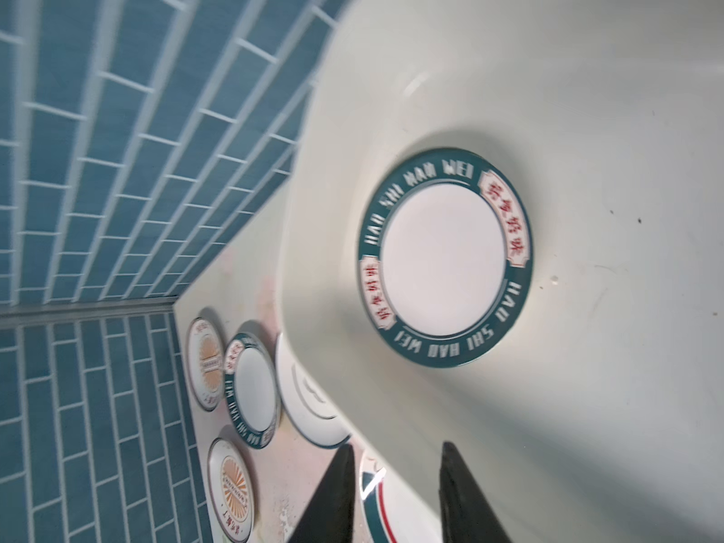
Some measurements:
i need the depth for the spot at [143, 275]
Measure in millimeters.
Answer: 685 mm
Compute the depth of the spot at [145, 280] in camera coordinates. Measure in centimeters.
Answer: 71.1 cm
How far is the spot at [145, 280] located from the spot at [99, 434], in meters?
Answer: 0.310 m
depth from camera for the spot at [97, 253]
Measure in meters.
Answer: 0.562 m
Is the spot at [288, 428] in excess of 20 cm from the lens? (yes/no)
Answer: yes
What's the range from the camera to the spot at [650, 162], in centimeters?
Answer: 18.4 cm
